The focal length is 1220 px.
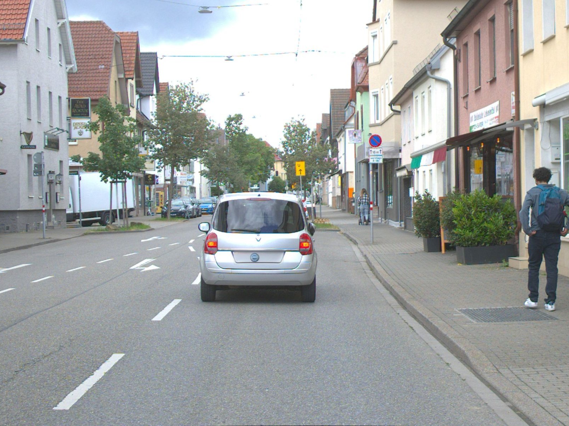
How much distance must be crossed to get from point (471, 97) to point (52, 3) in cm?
2951

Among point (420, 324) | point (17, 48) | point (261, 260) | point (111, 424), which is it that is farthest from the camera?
point (17, 48)

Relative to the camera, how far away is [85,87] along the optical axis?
243 feet

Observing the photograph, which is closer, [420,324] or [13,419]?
[13,419]

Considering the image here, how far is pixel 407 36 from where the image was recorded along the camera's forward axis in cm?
5223

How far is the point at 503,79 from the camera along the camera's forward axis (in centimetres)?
2667

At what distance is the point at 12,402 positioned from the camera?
29.4ft

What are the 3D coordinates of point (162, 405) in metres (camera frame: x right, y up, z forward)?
(-0.88, -1.40, 8.87)

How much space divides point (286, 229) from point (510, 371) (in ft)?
21.2

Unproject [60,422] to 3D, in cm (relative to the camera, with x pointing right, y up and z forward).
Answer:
(-149, -139, 813)

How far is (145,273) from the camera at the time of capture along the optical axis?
77.9 ft

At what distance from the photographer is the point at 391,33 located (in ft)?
194

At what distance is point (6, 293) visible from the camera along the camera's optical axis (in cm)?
1976

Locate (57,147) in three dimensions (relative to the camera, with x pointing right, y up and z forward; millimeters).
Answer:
(-10429, 3003, 56113)

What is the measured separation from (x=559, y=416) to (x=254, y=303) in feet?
30.0

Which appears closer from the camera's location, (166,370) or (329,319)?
(166,370)

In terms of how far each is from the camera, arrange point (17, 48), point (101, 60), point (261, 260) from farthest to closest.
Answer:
point (101, 60)
point (17, 48)
point (261, 260)

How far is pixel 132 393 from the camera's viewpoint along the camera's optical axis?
30.9 ft

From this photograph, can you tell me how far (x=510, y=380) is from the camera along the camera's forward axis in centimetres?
1010

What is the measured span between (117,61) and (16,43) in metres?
25.4

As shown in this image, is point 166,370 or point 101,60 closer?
point 166,370

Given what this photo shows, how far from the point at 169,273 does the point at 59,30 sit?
3643 centimetres

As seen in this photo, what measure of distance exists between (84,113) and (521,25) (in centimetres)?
3994
